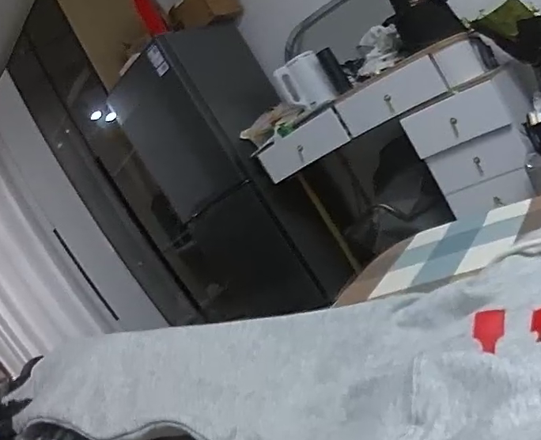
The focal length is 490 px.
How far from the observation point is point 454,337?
0.326 m

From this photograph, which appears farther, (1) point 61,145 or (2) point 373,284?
(1) point 61,145

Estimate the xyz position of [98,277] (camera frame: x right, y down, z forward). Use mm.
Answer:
(-1064, 280, 2855)

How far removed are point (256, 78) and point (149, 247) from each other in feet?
3.393

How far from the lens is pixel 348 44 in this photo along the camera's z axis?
1861 millimetres

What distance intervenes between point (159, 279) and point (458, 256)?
7.594 ft

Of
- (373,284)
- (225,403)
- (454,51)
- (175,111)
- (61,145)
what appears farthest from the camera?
(61,145)

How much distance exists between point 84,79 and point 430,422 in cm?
242.6

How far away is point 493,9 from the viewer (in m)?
1.319

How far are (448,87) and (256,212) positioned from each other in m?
0.908

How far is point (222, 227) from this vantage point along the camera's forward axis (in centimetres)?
212.9

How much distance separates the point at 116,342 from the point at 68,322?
274.8 centimetres

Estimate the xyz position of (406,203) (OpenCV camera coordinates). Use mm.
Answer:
(470, -63, 1677)

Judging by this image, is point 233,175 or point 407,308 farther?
point 233,175

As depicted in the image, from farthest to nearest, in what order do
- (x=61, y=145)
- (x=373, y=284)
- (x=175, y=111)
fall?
1. (x=61, y=145)
2. (x=175, y=111)
3. (x=373, y=284)

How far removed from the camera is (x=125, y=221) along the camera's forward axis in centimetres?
258.7

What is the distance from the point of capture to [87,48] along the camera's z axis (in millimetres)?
2137

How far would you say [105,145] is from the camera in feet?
7.894

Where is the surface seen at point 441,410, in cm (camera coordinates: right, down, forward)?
(9.8, 11.0, 25.5)

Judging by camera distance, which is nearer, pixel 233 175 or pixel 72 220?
pixel 233 175

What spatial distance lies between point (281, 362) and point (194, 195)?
5.819ft

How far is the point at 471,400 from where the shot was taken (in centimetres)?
24.7

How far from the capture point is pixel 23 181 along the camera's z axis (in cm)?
282.4
